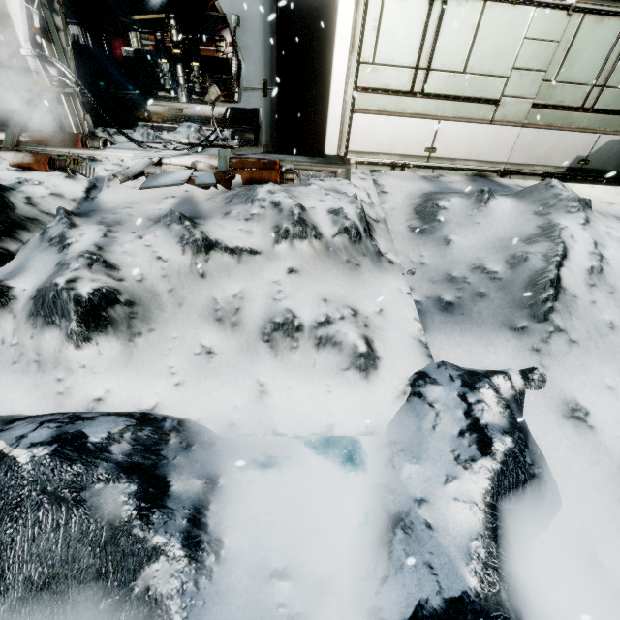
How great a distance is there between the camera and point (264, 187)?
14.7 ft

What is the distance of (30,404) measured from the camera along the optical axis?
9.64 feet

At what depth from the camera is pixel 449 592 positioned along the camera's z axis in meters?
2.01

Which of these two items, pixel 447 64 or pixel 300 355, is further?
pixel 447 64

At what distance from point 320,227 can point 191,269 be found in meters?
1.79

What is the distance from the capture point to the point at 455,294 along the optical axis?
4293 millimetres

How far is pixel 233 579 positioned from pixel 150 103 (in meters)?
14.2

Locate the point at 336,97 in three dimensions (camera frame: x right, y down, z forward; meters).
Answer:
(0.53, -4.24, 6.18)

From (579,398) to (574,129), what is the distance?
6431 mm

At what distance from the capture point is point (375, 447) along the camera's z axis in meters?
3.02

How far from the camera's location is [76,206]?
15.8ft

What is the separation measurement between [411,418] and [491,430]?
0.70m

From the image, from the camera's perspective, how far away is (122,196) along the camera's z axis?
16.9 ft

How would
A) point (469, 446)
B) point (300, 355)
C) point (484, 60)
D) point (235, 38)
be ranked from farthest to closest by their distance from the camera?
point (484, 60) > point (235, 38) > point (300, 355) > point (469, 446)

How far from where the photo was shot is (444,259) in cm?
474

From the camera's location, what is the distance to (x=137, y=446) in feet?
8.22

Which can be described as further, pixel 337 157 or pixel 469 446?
pixel 337 157

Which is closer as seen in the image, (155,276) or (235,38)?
(155,276)

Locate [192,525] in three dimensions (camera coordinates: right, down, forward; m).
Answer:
(-0.85, 1.56, 2.25)

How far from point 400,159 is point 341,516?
6801 mm

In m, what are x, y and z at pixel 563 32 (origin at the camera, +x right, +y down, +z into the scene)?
(4.57, -5.01, 5.60)

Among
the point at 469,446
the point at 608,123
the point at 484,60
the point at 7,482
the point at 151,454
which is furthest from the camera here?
the point at 608,123

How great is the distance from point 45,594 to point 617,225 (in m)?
8.10
